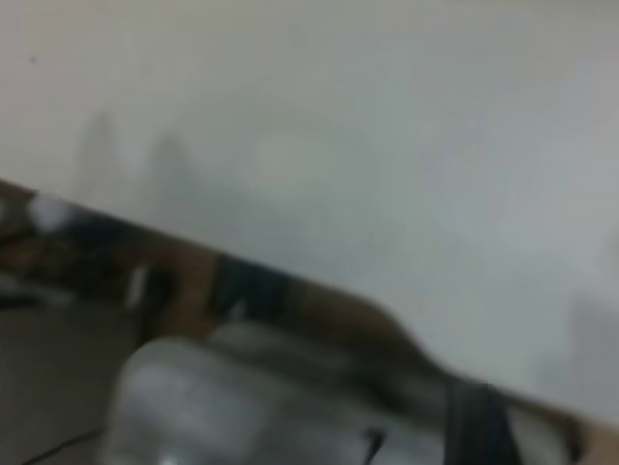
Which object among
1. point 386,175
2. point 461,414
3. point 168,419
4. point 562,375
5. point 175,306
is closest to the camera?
point 461,414

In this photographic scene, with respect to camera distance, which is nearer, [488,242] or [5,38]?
[488,242]

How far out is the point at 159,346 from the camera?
2.589 ft

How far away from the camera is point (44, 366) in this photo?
1122 mm

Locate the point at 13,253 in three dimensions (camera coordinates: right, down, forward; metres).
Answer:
(-0.589, 0.042, 1.498)

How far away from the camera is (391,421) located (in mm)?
688

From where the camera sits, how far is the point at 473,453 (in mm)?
100

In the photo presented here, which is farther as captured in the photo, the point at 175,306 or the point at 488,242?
the point at 175,306

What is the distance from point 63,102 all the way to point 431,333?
29.2 centimetres

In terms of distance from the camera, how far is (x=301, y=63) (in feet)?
1.467

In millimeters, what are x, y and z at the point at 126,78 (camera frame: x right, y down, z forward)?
(-119, -101, 492)

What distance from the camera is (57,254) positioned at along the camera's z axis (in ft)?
4.826

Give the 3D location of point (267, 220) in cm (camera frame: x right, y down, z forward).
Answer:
(-2.6, -0.7, 45.2)

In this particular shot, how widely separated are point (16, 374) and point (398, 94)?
82.9 cm

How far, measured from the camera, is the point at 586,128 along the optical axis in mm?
387

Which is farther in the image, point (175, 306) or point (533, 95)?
point (175, 306)

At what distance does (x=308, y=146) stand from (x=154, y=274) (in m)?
1.019

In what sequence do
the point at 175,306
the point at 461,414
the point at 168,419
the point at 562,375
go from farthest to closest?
the point at 175,306 → the point at 168,419 → the point at 562,375 → the point at 461,414

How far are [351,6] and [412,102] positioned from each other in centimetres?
6.9

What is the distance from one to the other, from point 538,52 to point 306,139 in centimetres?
13.8

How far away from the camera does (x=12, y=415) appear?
3.370 ft

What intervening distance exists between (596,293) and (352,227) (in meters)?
0.138

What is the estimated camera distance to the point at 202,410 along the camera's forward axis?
731 mm
